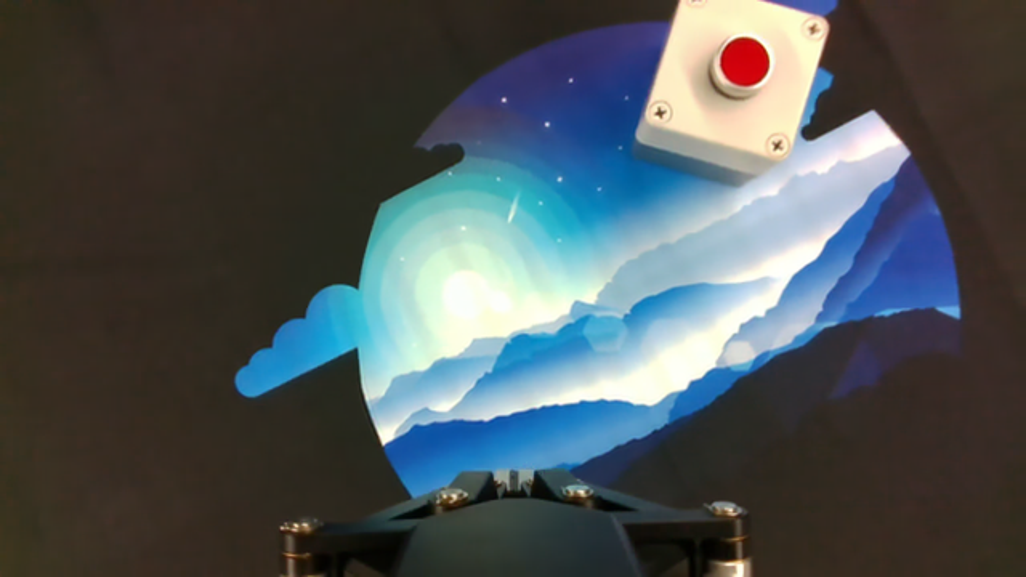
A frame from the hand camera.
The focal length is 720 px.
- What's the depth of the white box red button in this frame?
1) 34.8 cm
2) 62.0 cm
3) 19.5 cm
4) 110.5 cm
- 1) 34.8 cm
